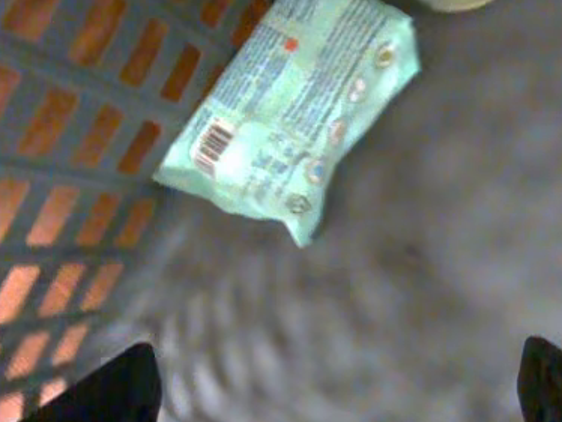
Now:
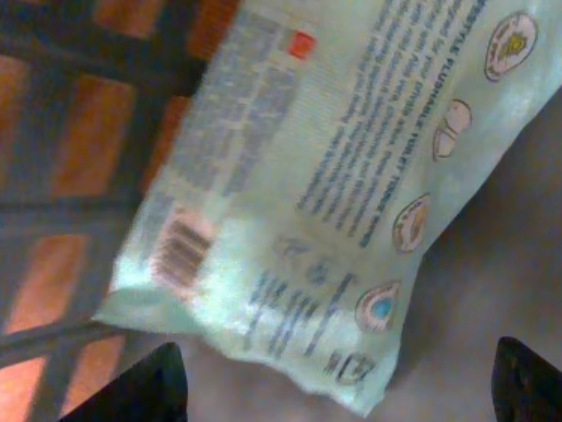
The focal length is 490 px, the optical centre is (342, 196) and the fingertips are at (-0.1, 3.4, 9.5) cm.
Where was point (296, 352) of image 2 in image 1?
[272, 192]
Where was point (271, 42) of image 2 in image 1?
[276, 41]
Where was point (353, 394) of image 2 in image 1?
[297, 222]
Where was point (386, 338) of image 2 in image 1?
[318, 190]
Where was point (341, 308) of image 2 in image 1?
[298, 168]
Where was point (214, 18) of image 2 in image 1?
[247, 26]
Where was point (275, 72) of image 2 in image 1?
[277, 55]
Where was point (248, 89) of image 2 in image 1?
[262, 61]
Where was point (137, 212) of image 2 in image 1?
[190, 118]
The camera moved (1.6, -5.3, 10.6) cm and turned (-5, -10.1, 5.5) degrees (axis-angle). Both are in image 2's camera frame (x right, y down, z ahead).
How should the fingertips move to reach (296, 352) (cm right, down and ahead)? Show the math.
Same point in image 1: (272, 192)
Lens distortion: small
With the camera's turn undone = (272, 192) rotated by (5, 10.1, -5.5) degrees = (357, 152)
Shift in y = 152 − 352 = -200 px
Pixels from centre = 152 − 196 = -44 px
Depth = (focal length × move down − pixels from centre × move ahead) ÷ shift = (490 × (-5.3) − (-44) × 10.6) ÷ (-200) = (-2597 − (-466.4)) ÷ (-200) = -2130.6 ÷ (-200) = 10.7 cm
Right of the camera = (x − centre x) × depth ÷ focal length = (296 − 342) × 10.7 ÷ 490 = -1.0 cm
Down from the camera = (y − centre y) × depth ÷ focal length = (352 − 196) × 10.7 ÷ 490 = 3.4 cm
From the fingertips = (right, down, depth) − fingertips = (-1.0, 3.4, 10.7) − (-0.1, 3.4, 9.5) = (-0.9, 0.0, 1.2) cm
Would the fingertips close on that exact spot? maybe
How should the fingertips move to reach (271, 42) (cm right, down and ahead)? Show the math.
Same point in image 1: (276, 41)
Lens distortion: small
With the camera's turn undone = (276, 41) rotated by (5, 10.1, -5.5) degrees = (345, -2)
Shift in x = 345 − 271 = 74 px
Pixels from centre = 345 − 342 = 3 px
Depth = (focal length × move right − pixels from centre × move ahead) ÷ shift = (490 × 1.6 − 3 × 10.6) ÷ 74 = (784 − 31.8) ÷ 74 = 752.2 ÷ 74 = 10.2 cm
Right of the camera = (x − centre x) × depth ÷ focal length = (271 − 342) × 10.2 ÷ 490 = -1.5 cm
Down from the camera = (y − centre y) × depth ÷ focal length = (42 − 196) × 10.2 ÷ 490 = -3.2 cm
From the fingertips = (right, down, depth) − fingertips = (-1.5, -3.2, 10.2) − (-0.1, 3.4, 9.5) = (-1.4, -6.6, 0.7) cm
Would the fingertips close on that exact spot? no
